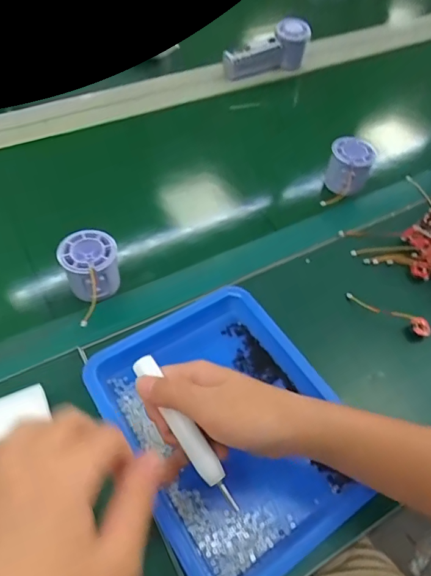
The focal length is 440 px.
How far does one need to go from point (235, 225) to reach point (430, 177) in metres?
0.28

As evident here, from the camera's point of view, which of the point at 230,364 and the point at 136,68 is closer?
the point at 230,364

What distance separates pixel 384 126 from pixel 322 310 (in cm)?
231.6

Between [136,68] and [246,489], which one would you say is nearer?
[246,489]

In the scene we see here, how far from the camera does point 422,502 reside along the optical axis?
0.974 ft

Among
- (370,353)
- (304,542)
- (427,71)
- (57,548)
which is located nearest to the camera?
(57,548)

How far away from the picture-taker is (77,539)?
17.8 cm

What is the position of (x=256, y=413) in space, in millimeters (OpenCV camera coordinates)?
(26, 79, 274)

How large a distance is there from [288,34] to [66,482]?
762 millimetres

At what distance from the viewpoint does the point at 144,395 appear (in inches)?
11.22

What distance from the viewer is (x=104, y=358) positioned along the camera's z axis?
0.38m

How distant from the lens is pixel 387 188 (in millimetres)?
600

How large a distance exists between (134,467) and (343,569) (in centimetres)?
41.2

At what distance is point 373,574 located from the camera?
0.50 metres

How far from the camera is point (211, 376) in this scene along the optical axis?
0.955 ft

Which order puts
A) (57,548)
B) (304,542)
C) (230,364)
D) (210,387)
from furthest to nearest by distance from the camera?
(230,364) > (304,542) > (210,387) > (57,548)

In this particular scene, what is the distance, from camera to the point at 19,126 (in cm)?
67.6

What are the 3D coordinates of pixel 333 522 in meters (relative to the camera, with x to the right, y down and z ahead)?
(0.092, 0.183, 0.341)

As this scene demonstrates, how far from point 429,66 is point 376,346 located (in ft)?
3.97

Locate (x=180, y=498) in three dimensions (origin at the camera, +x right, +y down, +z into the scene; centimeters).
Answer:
(-2.7, 16.3, 33.8)

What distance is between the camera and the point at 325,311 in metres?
0.66

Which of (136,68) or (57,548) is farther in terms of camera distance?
(136,68)
